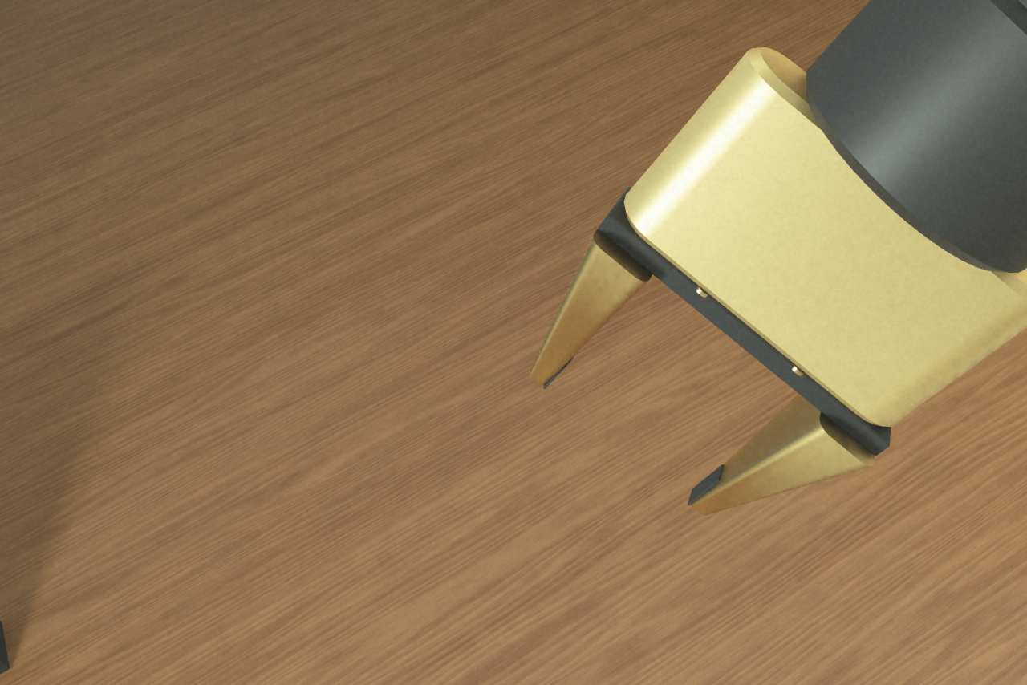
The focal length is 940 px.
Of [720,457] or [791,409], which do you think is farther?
[720,457]

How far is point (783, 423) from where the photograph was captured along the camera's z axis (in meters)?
0.28

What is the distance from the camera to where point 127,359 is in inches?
70.93

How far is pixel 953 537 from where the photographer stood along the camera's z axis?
48.26 inches

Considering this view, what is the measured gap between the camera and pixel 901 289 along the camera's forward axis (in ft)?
0.77

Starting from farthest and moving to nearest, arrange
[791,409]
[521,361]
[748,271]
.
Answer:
[521,361] > [791,409] > [748,271]

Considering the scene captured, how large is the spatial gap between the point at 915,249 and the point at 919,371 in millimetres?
35

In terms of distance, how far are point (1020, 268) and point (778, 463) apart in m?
0.09

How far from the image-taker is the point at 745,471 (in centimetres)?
28.1

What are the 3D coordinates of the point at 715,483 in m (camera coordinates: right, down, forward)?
(0.063, 0.044, 0.294)

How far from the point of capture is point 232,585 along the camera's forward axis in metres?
1.39

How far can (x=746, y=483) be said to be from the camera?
0.28 metres

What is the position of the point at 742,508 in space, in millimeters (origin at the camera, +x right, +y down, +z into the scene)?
(320, 232, 1315)

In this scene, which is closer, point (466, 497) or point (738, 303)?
point (738, 303)

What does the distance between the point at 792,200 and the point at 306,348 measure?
5.116 ft

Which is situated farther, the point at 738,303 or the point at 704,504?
the point at 704,504

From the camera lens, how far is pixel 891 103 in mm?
199

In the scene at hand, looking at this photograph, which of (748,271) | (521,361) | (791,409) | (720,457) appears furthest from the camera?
(521,361)

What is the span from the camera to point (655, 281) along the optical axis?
5.487ft

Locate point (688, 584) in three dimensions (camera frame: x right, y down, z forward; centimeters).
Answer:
(23.2, 32.1, 125.1)

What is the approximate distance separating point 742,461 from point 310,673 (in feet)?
3.65

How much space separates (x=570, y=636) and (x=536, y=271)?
73.6cm

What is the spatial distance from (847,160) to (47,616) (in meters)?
1.50
